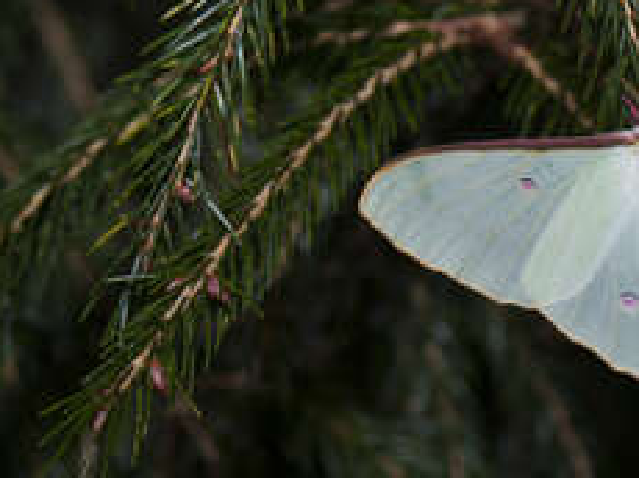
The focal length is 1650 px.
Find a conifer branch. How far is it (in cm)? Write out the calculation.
Position in the image: (256, 209)
Edges: (68, 415), (468, 15)
Size in pixels = sqrt((468 - 68)**2 + (415 - 15)**2) = 566 px
Actual size ~ 9.6 cm
Depth = focal length * actual size / size in pixels = 1650 * 9.6 / 566 = 28.0 cm
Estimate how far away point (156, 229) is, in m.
0.28
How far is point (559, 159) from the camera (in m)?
0.29
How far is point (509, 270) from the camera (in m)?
0.29
